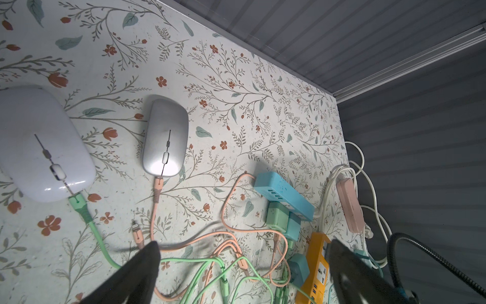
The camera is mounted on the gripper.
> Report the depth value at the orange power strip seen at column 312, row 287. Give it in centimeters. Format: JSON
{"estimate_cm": 35.8}
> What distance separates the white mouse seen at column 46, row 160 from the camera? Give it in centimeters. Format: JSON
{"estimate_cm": 16.4}
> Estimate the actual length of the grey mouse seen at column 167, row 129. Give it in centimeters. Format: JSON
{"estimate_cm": 10.9}
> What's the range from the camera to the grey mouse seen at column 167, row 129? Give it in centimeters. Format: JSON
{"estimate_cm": 24.0}
